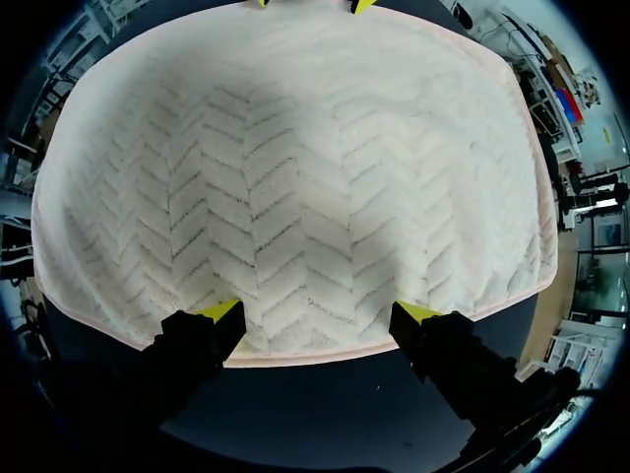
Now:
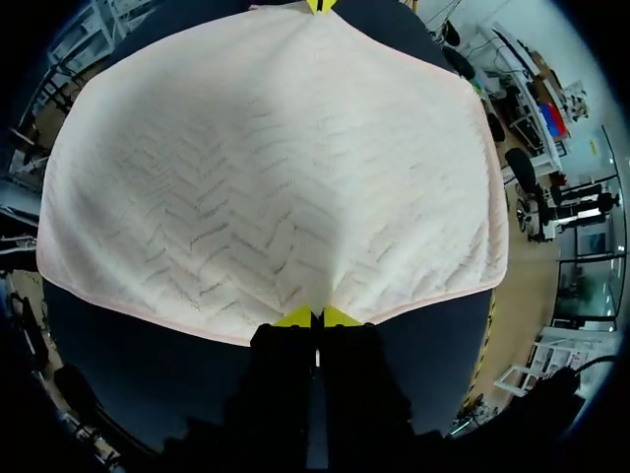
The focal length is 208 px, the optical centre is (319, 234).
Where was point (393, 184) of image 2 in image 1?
[450, 169]
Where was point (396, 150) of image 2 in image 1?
[447, 127]
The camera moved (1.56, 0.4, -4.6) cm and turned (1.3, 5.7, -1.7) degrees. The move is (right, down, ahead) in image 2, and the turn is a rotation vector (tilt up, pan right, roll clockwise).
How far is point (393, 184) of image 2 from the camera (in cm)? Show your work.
In image 1: (450, 169)
Lens distortion: too large to triangulate
Estimated depth ≈ 18.1 cm
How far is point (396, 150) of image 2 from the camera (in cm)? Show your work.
In image 1: (447, 127)
Lens distortion: too large to triangulate
Estimated depth ≈ 18.6 cm
